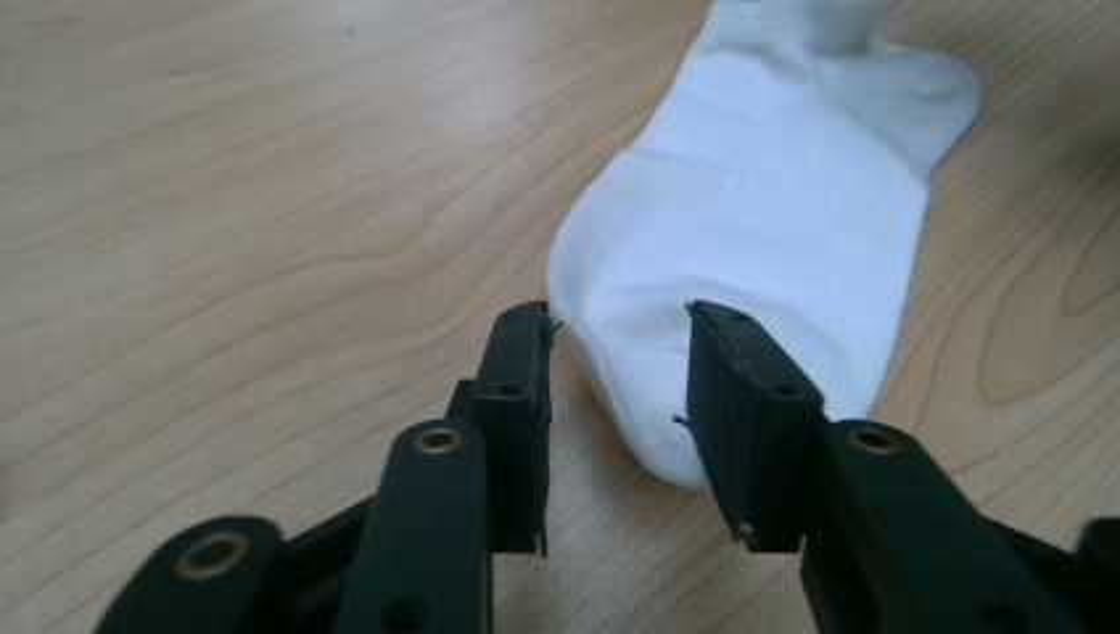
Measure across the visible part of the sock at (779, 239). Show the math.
True size ≈ 7.9 cm
Edges: (600, 177), (906, 284)
Size in pixels = √((906 − 600)² + (284 − 177)²) = 324 px
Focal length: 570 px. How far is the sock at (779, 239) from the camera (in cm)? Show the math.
Distance from the camera = focal length × true size / size in pixels = 570 × 7.9 / 324 = 13.9 cm
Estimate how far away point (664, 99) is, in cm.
17.5
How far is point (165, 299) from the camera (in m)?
0.132
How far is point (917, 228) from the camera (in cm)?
14.8
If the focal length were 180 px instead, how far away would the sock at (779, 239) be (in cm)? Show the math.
Distance from the camera = focal length × true size / size in pixels = 180 × 7.9 / 324 = 4.4 cm
